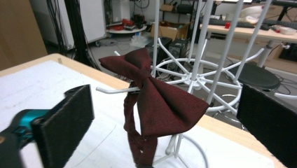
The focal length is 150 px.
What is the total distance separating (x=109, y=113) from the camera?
15.75 inches

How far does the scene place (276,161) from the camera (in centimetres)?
31.0

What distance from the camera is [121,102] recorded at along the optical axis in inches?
17.14

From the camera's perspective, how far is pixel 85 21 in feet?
7.153

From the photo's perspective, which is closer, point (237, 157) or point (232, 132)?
point (237, 157)

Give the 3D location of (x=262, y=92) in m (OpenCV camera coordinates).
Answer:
(0.057, 0.005, 0.075)

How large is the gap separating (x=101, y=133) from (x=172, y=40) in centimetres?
165.7

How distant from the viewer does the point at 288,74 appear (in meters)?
1.866

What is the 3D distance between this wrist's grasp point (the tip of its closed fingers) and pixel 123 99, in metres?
0.348

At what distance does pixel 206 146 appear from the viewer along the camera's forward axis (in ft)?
1.082

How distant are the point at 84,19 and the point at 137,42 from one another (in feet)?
3.041

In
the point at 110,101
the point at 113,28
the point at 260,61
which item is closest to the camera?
the point at 110,101

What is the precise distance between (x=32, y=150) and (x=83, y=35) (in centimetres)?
126.3

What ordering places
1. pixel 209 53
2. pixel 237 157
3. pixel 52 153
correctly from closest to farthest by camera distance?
1. pixel 52 153
2. pixel 237 157
3. pixel 209 53

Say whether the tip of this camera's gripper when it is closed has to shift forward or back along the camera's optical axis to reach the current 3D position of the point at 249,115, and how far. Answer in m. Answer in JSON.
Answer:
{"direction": "back", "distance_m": 0.029}

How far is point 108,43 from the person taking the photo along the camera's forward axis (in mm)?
2648

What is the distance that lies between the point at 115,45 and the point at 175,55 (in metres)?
1.252

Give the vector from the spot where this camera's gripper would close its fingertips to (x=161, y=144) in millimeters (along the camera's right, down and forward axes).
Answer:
(19, 126, 217)

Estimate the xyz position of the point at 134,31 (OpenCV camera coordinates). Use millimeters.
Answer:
(-257, -974, 2857)

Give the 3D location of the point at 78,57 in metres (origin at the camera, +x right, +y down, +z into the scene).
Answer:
(-0.674, -0.251, 1.467)

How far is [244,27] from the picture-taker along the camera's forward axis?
124.4 centimetres

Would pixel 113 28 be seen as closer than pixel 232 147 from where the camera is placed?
No

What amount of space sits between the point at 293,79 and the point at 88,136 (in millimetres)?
2431

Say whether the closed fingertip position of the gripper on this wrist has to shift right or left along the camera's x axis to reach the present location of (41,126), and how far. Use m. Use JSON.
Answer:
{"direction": "left", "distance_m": 0.045}

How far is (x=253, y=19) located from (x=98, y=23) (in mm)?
2066

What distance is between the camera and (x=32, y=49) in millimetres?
1736

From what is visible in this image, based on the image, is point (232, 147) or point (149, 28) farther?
point (149, 28)
